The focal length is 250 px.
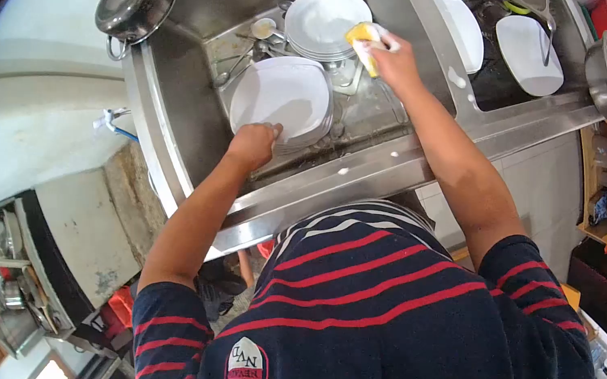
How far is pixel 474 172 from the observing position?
279mm

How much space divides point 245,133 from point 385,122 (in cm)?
39.9

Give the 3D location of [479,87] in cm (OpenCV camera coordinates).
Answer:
(43.4, -27.3, 47.7)

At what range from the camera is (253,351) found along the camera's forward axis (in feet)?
0.56

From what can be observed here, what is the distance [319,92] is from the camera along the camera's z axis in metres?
0.57

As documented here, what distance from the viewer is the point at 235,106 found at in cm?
57.6

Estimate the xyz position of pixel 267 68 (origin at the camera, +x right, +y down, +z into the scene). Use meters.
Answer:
(-0.101, -0.316, 0.597)

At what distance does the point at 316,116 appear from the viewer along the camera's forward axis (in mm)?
548

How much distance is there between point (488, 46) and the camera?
43.2cm

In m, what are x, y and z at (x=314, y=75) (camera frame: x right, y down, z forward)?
(0.021, -0.285, 0.578)

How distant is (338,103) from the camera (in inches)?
25.90

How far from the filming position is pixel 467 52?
16.84 inches

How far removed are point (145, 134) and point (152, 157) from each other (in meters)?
0.05

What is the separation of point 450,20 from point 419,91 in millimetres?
339

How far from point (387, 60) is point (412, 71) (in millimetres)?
41

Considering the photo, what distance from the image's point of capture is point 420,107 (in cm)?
32.3
